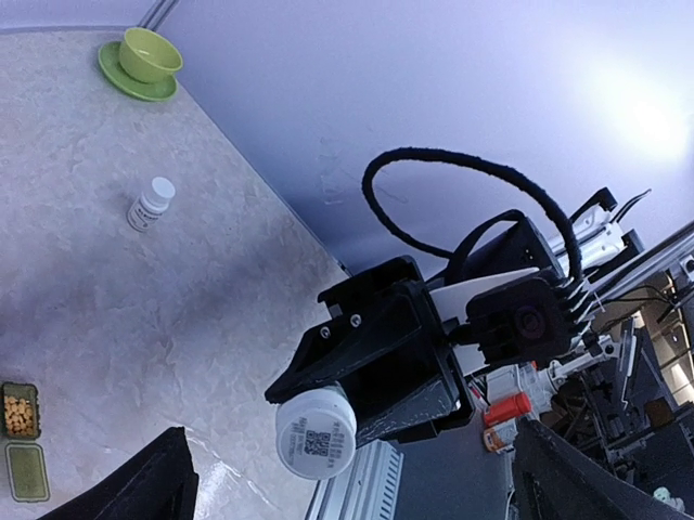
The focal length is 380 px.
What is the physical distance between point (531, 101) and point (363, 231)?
39.5cm

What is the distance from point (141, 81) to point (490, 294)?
23.09 inches

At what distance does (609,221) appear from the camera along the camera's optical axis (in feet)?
1.288

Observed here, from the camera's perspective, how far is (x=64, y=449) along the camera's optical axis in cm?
20.4

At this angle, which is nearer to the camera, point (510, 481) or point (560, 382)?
point (510, 481)

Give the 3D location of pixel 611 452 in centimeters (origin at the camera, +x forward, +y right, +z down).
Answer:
(253.0, 232.0, 169.4)

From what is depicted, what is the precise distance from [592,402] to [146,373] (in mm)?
4329

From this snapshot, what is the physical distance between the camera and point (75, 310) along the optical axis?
0.272 m

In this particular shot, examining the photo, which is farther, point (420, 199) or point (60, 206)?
point (420, 199)

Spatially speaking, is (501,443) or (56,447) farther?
(501,443)

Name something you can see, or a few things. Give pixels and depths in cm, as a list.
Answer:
- wall (640, 103): 50.3 cm

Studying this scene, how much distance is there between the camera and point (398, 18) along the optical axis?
0.554m

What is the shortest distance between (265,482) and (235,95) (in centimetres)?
65.1

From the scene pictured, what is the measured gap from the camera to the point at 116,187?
1.239ft

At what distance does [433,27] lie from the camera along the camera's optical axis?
548mm

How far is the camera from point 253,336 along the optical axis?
0.430m

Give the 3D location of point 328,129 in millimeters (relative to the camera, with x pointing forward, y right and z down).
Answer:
(667, -37, -237)

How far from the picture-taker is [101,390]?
0.839 feet
